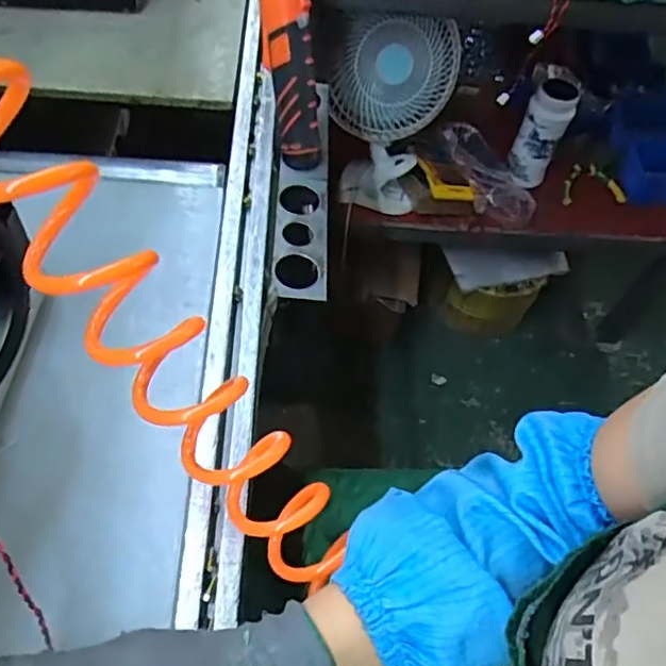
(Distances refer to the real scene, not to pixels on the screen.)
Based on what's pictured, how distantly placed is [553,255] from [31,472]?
1.03m

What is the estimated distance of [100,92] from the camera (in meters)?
0.63

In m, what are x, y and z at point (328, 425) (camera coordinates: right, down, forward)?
(-0.010, 0.172, 1.162)

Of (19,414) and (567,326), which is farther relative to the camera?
(567,326)

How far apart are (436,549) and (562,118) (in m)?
0.90

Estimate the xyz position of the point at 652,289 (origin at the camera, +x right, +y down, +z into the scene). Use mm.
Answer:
(723, -95, 1470)

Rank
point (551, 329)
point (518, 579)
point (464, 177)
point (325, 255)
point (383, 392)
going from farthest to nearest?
1. point (551, 329)
2. point (383, 392)
3. point (464, 177)
4. point (325, 255)
5. point (518, 579)

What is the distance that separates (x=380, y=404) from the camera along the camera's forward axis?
124.3 centimetres

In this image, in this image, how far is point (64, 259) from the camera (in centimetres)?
51.6

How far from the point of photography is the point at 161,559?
404 millimetres

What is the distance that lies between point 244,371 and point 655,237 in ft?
3.04

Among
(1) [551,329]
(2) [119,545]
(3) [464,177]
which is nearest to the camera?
(2) [119,545]

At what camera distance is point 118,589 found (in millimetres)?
397

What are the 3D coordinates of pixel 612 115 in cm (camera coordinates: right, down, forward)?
(49.6, -38.6, 116.4)

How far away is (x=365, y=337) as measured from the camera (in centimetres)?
121.6

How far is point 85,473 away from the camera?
0.44 m

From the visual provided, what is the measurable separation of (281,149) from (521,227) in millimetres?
592

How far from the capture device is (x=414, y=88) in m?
0.94

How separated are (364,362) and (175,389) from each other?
0.77 metres

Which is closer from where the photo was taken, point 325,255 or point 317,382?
point 325,255

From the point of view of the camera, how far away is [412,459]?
1214mm

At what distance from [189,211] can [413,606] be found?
15.63 inches

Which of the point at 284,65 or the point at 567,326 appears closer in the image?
the point at 284,65
